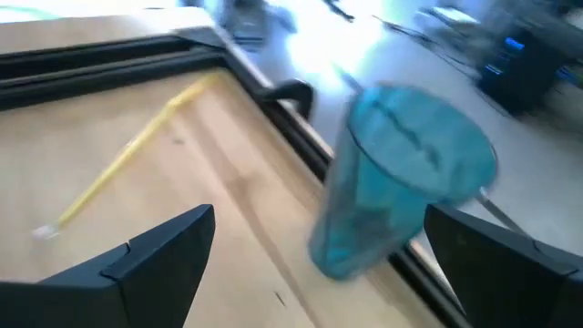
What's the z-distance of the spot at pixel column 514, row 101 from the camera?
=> It's 89.0 inches away.
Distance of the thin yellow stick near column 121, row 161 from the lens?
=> It's about 11.7 inches away.
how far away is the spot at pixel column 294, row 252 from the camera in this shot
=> Depth: 10.8 inches.
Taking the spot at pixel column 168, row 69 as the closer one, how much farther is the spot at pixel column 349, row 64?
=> 74.8 inches more distance.
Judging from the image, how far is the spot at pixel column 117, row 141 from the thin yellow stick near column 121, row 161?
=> ~1.2 inches
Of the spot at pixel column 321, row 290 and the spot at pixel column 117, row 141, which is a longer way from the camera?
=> My answer is the spot at pixel column 117, row 141.
